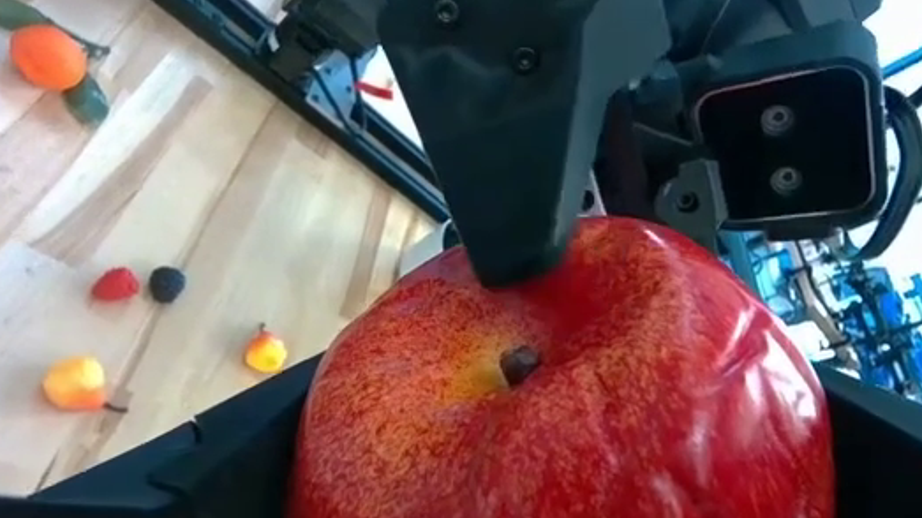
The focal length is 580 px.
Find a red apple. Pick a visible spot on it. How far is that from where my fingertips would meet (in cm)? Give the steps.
Where the fingertips would meet: pixel (563, 375), depth: about 10.9 cm
Red apple: pixel (609, 476), depth: about 6.4 cm
Forward = object depth - fingertip depth = 6.4 - 10.9 = -4.5 cm
Right of the fingertips: about 0.1 cm
Down from the fingertips: about 0.4 cm
Total distance = sqrt(forward^2 + right^2 + down^2) = sqrt((-4.5)^2 + 0.1^2 + 0.4^2) = 4.5 cm
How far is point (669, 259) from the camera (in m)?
0.08
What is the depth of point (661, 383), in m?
0.07
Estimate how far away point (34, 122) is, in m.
0.41
